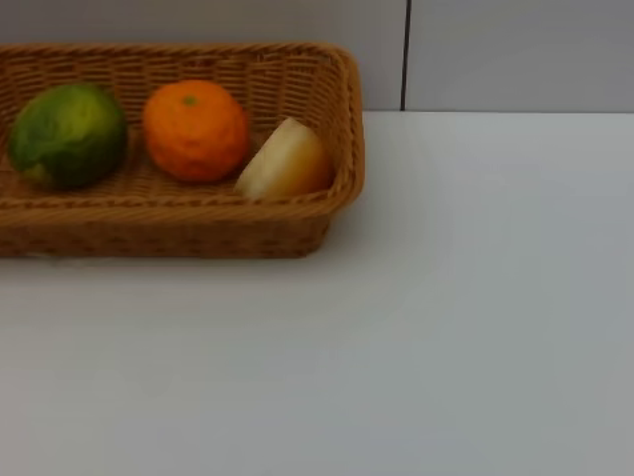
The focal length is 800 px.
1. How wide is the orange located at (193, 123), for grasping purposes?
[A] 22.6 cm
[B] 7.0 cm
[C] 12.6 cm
B
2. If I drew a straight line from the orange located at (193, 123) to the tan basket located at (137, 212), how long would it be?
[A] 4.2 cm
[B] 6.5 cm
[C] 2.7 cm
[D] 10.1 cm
D
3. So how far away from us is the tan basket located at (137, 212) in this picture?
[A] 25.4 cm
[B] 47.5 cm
B
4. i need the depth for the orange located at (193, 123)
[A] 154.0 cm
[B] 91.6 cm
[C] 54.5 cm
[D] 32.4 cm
C
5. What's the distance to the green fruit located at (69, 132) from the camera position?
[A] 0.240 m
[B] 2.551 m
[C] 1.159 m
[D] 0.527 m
D
